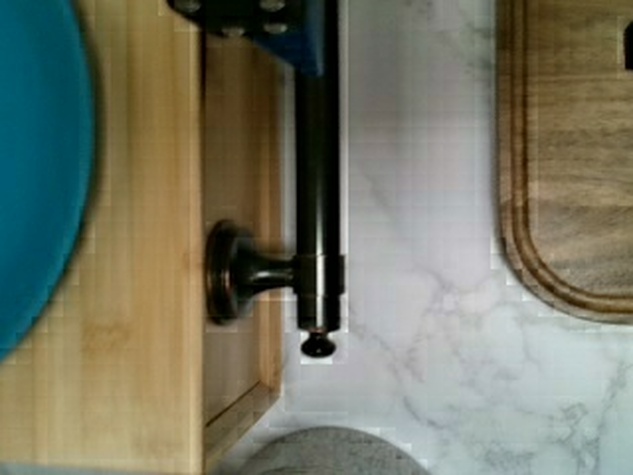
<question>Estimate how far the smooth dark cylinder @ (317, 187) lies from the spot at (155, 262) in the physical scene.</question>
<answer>Around 8.0 cm.</answer>
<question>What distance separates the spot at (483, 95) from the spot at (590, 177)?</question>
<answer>Around 7.6 cm.</answer>
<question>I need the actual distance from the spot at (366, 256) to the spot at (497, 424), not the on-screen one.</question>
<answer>Around 12.5 cm.</answer>
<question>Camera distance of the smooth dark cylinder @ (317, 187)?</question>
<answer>Around 28.3 cm.</answer>
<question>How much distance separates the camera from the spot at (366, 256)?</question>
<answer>Around 37.1 cm.</answer>
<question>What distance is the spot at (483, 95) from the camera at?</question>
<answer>Around 35.2 cm.</answer>
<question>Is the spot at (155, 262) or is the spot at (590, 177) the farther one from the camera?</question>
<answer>The spot at (590, 177).</answer>
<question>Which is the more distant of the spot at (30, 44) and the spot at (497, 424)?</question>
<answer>The spot at (497, 424).</answer>
